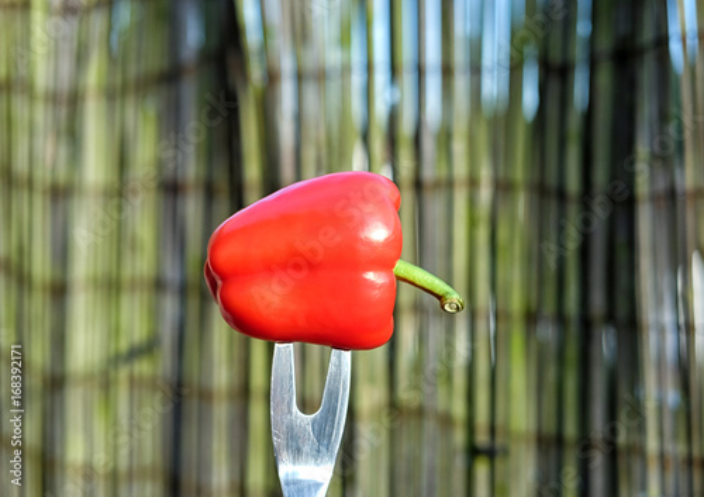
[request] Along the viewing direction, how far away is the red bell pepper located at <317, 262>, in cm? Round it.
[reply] 47 centimetres
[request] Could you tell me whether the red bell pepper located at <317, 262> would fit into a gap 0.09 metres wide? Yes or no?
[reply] yes
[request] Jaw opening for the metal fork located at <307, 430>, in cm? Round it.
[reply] 3 centimetres
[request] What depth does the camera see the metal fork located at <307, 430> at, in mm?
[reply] 459 millimetres
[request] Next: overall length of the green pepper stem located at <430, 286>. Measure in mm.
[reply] 34 millimetres
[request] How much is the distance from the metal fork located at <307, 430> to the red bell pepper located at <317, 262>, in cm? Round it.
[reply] 7 centimetres
